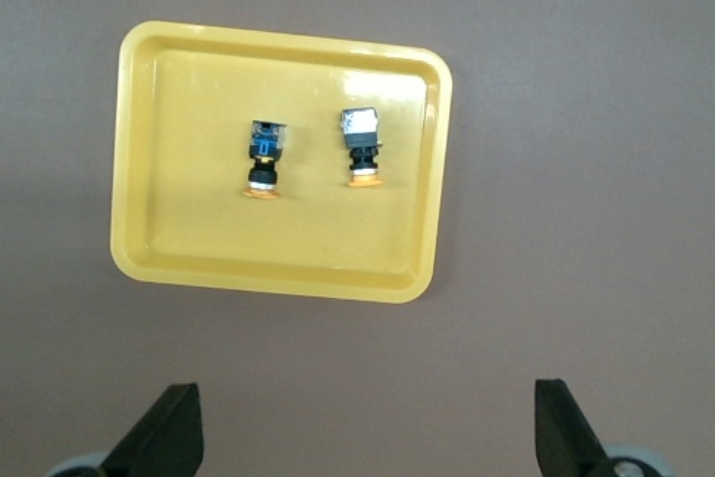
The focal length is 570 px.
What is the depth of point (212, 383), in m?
0.62
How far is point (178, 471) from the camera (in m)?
0.14
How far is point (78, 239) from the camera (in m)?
0.60
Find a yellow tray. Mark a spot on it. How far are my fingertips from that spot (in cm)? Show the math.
Where the fingertips would meet: pixel (368, 391), depth ≈ 16.4 cm
Yellow tray: pixel (194, 82), depth ≈ 58.9 cm
Forward = object depth - fingertip depth = 58.9 - 16.4 = 42.5 cm
Right of the fingertips ≈ -20.9 cm
Down from the fingertips ≈ -16.5 cm
Distance = √(forward² + right² + down²) = √(42.5² + (-20.9)² + (-16.5)²) = 50.2 cm
